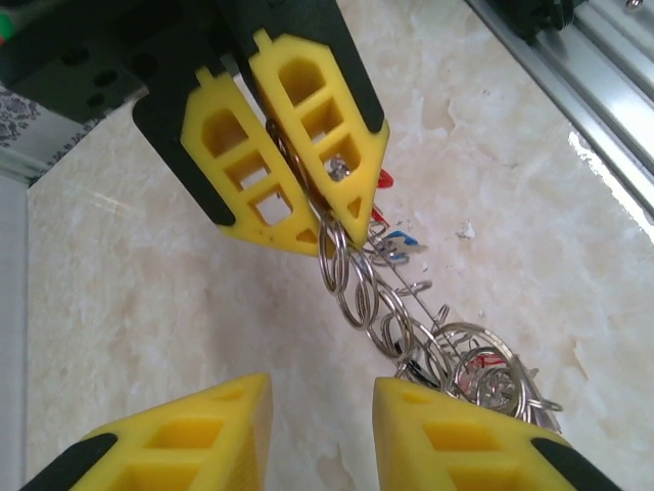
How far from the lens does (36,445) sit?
1.665ft

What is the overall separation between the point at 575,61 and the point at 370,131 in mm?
285

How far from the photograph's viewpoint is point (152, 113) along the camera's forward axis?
9.6 centimetres

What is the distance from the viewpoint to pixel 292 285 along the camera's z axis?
0.376m

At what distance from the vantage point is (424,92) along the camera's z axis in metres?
0.359

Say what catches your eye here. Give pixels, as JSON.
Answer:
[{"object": "keyring", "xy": [455, 359]}]

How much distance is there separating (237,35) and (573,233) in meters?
0.265

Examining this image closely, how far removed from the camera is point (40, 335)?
1.871 feet

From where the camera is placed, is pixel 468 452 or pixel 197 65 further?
pixel 197 65

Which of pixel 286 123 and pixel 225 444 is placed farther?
pixel 286 123

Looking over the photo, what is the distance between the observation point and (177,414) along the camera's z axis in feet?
0.235

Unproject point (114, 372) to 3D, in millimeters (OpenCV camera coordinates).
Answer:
(-241, 145, 469)

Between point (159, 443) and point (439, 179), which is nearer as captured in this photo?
point (159, 443)

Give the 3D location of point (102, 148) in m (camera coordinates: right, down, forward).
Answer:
(-0.339, -0.156, 0.621)

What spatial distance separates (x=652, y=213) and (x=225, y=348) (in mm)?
358

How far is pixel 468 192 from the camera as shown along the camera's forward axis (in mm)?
316

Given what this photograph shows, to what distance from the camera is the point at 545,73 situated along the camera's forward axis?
0.311 metres

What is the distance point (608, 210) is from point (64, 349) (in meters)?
0.617
